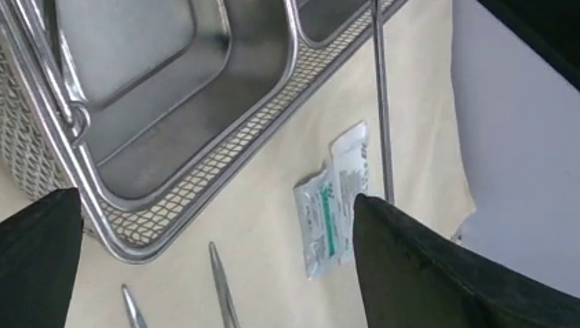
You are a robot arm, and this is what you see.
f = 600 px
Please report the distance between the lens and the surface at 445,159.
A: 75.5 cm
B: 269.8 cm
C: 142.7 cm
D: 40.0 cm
A: 75.5 cm
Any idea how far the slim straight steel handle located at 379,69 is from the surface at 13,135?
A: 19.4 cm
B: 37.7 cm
B: 37.7 cm
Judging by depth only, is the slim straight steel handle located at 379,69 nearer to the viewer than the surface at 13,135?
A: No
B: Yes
A: No
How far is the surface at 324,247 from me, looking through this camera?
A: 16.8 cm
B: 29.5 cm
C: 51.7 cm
C: 51.7 cm
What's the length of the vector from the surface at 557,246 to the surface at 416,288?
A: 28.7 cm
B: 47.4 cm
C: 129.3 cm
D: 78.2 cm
D: 78.2 cm
